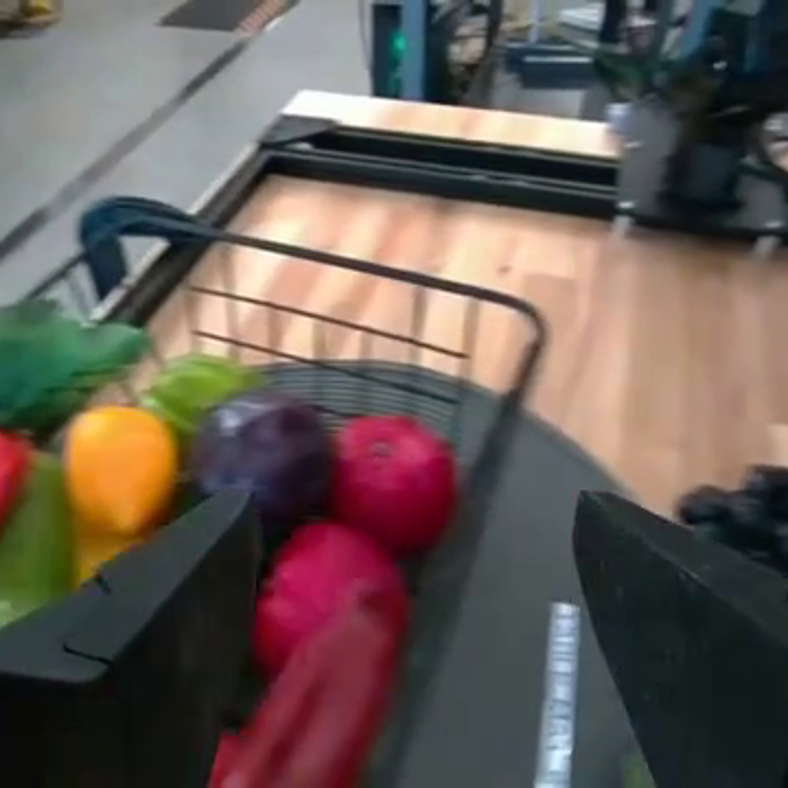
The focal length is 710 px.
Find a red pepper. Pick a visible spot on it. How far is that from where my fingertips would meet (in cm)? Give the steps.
Where the fingertips would meet: pixel (431, 524), depth ≈ 11.0 cm
Red pepper: pixel (320, 714), depth ≈ 22.1 cm
Forward = object depth - fingertip depth = 22.1 - 11.0 = 11.1 cm
Right of the fingertips ≈ -2.4 cm
Down from the fingertips ≈ 7.9 cm
Straight-line distance = sqrt(forward^2 + right^2 + down^2) = sqrt(11.1^2 + (-2.4)^2 + 7.9^2) = 13.8 cm
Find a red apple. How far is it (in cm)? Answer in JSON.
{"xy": [397, 469], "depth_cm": 32.1}
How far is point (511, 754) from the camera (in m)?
0.289
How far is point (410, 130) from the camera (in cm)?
69.0
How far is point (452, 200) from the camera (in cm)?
60.2
